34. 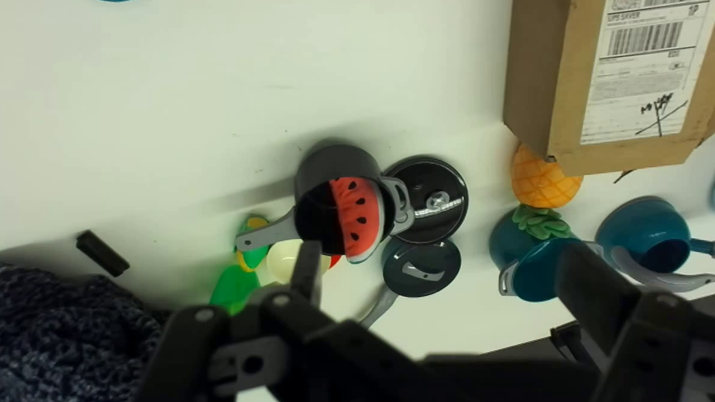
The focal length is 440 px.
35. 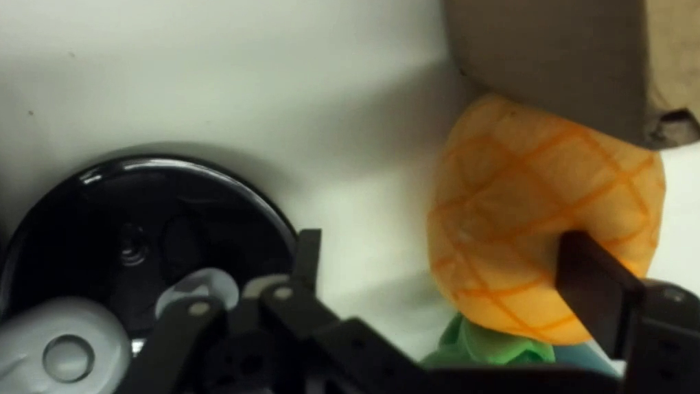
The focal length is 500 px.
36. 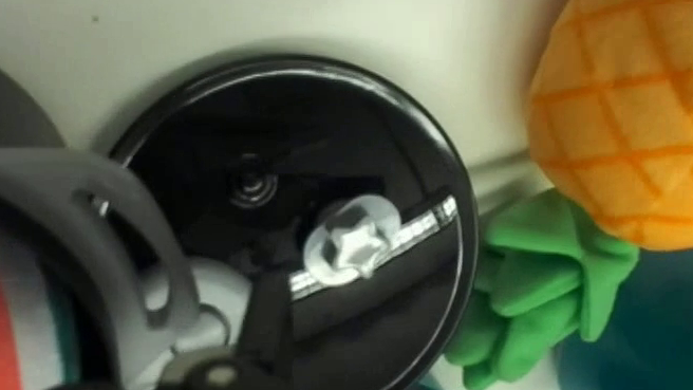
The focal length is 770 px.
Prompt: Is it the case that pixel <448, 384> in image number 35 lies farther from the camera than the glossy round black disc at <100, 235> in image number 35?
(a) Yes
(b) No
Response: b

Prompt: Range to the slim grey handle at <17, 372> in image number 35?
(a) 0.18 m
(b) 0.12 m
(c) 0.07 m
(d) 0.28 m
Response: a

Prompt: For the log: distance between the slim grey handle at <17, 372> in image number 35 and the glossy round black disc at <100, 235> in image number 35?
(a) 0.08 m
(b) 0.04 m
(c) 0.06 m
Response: c

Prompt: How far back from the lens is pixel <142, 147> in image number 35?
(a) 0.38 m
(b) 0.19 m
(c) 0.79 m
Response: b

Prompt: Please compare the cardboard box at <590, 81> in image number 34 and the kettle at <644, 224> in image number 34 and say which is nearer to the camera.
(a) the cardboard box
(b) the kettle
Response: a

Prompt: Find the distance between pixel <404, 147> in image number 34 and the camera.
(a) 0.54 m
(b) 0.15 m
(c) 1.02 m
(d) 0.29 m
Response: a

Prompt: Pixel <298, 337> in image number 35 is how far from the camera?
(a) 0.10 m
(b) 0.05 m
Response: a

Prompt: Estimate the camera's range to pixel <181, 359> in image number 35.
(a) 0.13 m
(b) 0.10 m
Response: b

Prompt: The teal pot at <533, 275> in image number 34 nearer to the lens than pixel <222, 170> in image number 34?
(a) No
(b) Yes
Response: a

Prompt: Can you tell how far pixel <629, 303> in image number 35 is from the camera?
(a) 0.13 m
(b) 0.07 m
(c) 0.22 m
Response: a

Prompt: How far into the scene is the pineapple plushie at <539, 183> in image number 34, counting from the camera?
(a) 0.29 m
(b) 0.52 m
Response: b

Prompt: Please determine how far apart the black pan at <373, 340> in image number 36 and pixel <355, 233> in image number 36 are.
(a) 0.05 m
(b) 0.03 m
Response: a

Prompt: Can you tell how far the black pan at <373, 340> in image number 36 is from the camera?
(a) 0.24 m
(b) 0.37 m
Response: a

